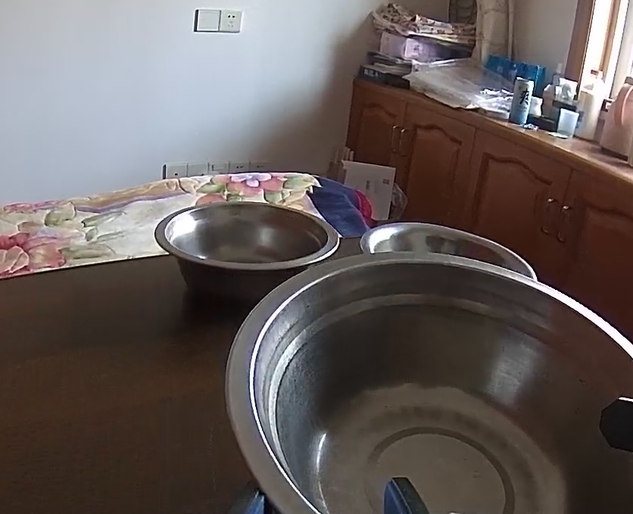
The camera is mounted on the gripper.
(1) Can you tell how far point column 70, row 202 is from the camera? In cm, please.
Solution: 128.5cm
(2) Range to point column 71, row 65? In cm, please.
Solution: 178.6cm
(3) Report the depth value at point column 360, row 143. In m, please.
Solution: 2.285m
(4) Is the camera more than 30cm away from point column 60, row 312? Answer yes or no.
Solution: Yes
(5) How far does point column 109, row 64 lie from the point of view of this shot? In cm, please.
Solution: 185.0cm
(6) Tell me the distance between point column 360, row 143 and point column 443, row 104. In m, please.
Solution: 0.537m
